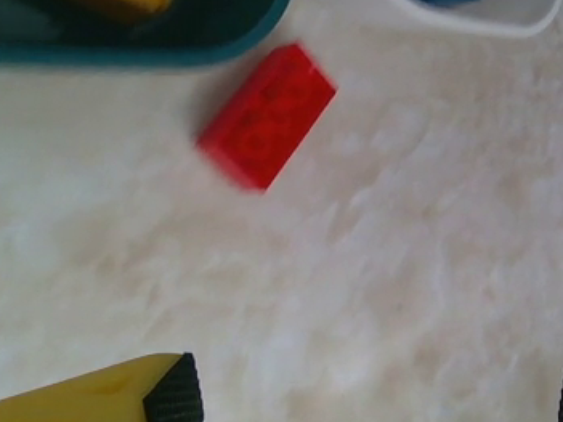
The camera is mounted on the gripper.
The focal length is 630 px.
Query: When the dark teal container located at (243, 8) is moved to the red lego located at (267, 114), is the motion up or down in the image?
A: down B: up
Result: A
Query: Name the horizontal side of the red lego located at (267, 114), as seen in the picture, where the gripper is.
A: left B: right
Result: B
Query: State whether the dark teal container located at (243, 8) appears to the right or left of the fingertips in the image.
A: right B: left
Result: B
